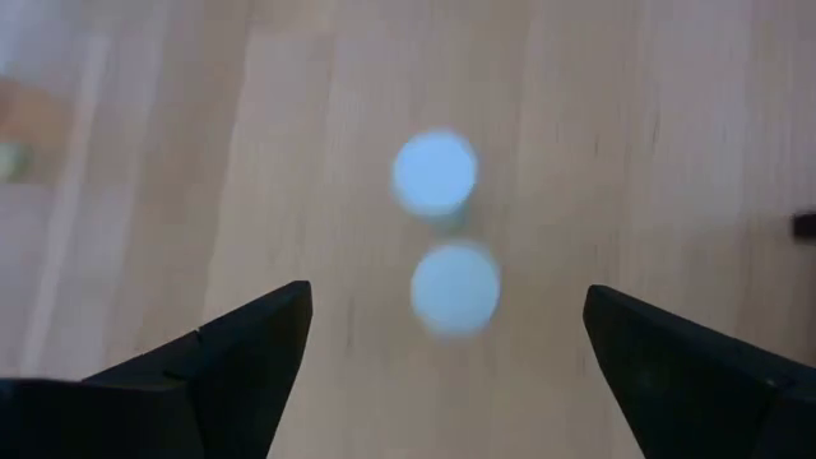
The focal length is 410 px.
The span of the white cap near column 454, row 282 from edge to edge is 2.6 cm.
